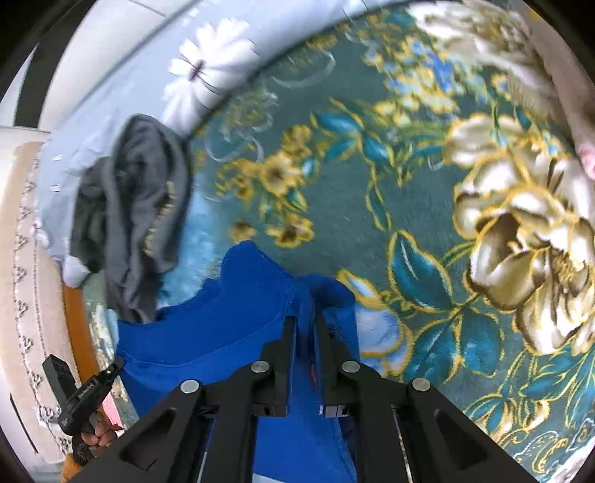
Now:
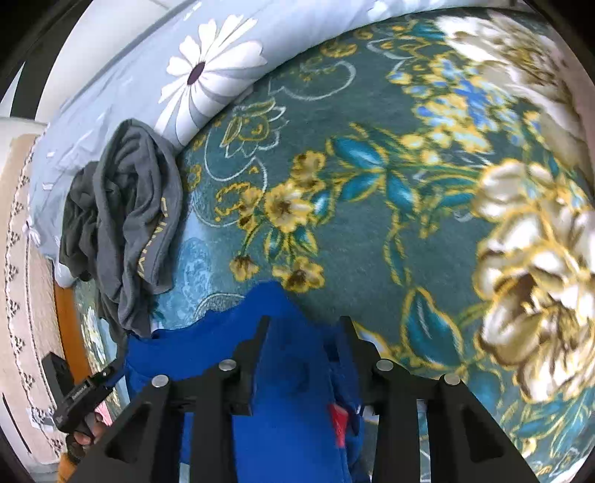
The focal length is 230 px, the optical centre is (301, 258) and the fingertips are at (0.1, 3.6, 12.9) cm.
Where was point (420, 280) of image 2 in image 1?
[401, 224]
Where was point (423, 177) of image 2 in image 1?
[396, 135]
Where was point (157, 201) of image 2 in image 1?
[163, 185]
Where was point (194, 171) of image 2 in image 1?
[198, 156]
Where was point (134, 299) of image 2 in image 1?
[141, 277]
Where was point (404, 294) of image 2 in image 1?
[387, 238]
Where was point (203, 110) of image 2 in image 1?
[204, 102]
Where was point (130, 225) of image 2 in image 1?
[138, 208]
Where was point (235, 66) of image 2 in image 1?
[230, 62]
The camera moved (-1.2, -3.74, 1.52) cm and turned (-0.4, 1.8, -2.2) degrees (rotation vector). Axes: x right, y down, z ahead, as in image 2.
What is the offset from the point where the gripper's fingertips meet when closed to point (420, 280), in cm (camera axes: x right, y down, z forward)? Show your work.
In image 1: (401, 224)
Lens distortion: too large to triangulate
Depth by eye ~ 13.8 cm
Right of the camera ~ 7.9 cm
Down from the camera ~ 1.4 cm
Offset = (right, down, depth) - fingertips = (7.9, 1.4, 13.8) - (0.1, 3.6, 12.9) = (7.8, -2.2, 0.9) cm
Would closing now pinch that exact spot? no
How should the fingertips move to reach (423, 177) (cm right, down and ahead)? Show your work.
In image 1: (396, 135)
Lens distortion: too large to triangulate
Depth by eye ~ 13.6 cm
Right of the camera ~ 8.5 cm
Down from the camera ~ -5.7 cm
Offset = (right, down, depth) - fingertips = (8.5, -5.7, 13.6) - (0.1, 3.6, 12.9) = (8.4, -9.3, 0.7) cm
Would closing now pinch that exact spot? no
